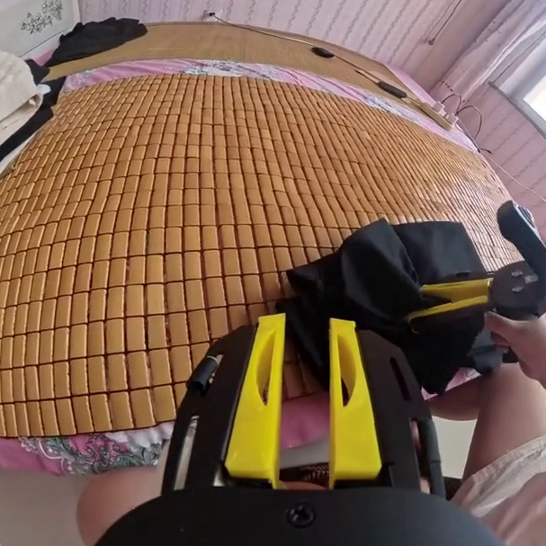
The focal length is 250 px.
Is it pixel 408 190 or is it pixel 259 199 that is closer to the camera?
pixel 259 199

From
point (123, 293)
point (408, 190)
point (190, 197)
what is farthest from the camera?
point (408, 190)

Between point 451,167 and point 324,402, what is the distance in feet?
3.258

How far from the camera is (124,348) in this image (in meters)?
0.281

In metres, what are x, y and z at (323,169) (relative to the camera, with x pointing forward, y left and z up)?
(0.537, -0.104, 0.232)

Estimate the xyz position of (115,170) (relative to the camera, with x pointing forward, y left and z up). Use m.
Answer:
(0.416, 0.296, 0.198)

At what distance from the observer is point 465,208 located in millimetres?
666

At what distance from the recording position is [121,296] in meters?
0.312

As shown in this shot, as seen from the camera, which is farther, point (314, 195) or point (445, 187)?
point (445, 187)

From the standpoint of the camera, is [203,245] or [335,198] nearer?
[203,245]

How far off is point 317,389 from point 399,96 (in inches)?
58.44

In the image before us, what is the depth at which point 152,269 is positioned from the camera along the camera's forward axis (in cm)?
33.9

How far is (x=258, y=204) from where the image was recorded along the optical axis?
438mm

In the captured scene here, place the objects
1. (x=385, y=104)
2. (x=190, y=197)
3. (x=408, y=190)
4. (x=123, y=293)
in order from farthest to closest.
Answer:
(x=385, y=104), (x=408, y=190), (x=190, y=197), (x=123, y=293)

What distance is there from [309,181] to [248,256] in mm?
232

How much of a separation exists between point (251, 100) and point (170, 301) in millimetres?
621

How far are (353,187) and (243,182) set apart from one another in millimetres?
241

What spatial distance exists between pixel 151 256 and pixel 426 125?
1288 millimetres

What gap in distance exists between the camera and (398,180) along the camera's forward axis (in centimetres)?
60.7

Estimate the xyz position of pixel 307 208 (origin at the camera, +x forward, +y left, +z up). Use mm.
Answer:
(462, -60, 120)

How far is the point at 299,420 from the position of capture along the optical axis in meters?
0.276

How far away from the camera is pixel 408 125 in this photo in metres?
0.880

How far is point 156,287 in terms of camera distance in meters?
0.328
